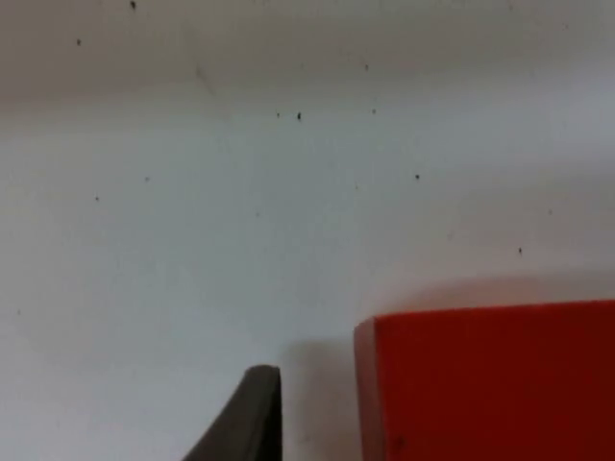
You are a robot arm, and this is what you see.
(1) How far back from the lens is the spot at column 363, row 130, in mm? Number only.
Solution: 159
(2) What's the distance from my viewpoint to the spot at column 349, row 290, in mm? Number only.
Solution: 150
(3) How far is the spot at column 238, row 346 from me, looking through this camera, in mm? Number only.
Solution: 147
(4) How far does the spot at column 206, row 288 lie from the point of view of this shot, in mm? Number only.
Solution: 150
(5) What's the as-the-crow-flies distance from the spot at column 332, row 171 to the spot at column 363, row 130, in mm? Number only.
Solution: 15
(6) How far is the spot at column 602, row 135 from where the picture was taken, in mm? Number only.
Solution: 159
